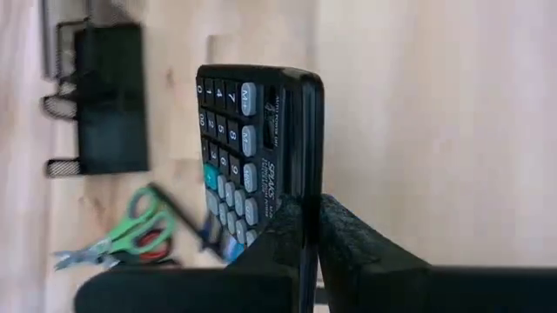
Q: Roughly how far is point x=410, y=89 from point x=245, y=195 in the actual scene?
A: ~28.7 centimeters
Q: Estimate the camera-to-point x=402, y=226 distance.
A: Around 33.6 centimeters.
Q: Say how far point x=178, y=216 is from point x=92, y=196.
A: It comes to 13.1 centimeters.
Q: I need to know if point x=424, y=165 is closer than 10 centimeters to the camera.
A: no
